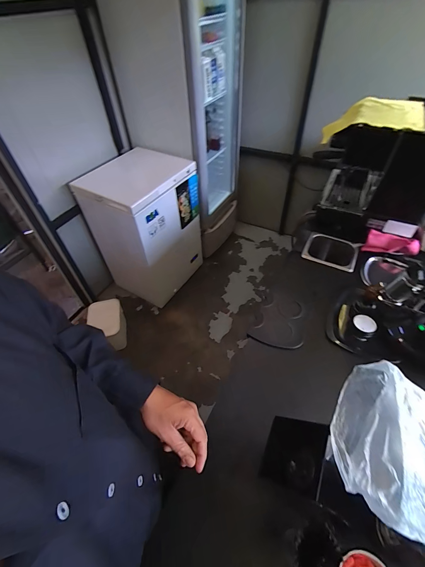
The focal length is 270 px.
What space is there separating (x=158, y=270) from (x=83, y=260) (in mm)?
545

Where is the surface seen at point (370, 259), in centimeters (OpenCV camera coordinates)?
(55.6, -8.4, 93.5)

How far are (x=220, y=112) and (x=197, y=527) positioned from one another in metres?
2.20

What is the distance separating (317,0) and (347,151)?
126.1 centimetres

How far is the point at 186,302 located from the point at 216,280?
330 millimetres

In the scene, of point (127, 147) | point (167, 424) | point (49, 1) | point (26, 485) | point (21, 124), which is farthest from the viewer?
point (127, 147)

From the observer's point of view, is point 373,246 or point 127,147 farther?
point 127,147

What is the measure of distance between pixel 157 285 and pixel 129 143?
3.375ft

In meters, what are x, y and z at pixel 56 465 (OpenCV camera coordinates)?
(-0.126, 0.147, 0.215)

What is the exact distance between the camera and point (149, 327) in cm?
190.9

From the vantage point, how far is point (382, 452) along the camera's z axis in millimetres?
256

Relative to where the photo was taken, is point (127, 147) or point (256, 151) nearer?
point (127, 147)

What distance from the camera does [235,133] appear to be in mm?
2006

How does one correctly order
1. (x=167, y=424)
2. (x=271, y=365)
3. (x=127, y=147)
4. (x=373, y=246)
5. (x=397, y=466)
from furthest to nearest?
(x=127, y=147)
(x=373, y=246)
(x=271, y=365)
(x=167, y=424)
(x=397, y=466)

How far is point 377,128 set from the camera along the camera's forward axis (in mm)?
793

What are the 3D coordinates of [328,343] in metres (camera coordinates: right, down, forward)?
(0.322, 0.168, 0.739)

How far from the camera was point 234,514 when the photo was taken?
1.903ft

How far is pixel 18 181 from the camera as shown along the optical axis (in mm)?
1272

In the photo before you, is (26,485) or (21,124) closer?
(26,485)

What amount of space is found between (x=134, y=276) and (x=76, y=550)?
2043 millimetres

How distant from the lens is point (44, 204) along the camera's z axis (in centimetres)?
177.3

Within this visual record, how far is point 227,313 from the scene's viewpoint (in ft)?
6.33

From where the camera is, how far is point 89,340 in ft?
1.50
